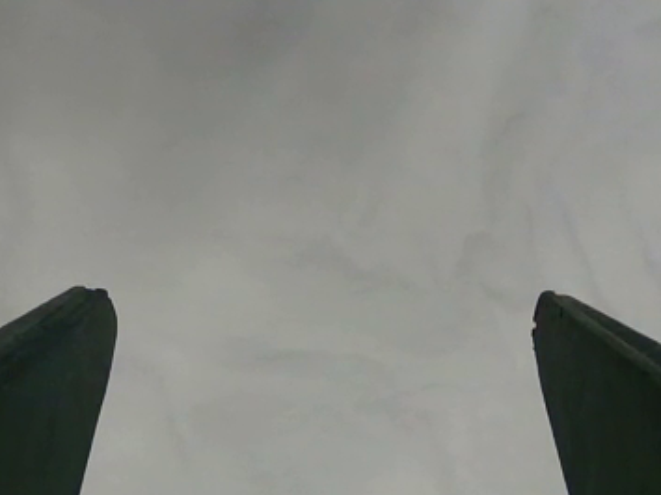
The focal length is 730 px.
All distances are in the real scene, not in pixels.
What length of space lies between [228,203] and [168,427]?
8.4 centimetres

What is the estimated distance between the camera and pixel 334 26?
0.208 m

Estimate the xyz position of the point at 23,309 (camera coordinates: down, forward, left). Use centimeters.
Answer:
(1.8, 21.6, 9.0)

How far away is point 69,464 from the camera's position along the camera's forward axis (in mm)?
127

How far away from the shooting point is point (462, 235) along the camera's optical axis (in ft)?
0.838

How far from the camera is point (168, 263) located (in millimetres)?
224

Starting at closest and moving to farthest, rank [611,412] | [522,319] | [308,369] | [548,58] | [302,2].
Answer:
[611,412]
[302,2]
[548,58]
[308,369]
[522,319]

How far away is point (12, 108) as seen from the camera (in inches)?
7.47

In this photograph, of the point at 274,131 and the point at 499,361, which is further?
the point at 499,361

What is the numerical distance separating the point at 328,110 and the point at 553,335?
0.108 m

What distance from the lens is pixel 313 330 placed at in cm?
25.3

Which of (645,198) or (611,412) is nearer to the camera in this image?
(611,412)

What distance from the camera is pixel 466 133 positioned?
0.238 meters

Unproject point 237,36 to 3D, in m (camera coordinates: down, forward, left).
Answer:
(-0.058, 0.200, 0.026)

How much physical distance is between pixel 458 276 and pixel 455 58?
0.079m

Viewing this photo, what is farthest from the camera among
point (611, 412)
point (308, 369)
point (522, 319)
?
point (522, 319)

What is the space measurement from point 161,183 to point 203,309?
0.046 metres

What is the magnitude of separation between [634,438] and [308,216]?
14.3 centimetres

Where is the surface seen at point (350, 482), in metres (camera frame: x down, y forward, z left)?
(0.093, 0.292, -0.008)

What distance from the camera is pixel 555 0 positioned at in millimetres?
227

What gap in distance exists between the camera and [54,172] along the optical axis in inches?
7.90

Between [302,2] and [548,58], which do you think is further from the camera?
[548,58]

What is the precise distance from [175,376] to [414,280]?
8.7cm
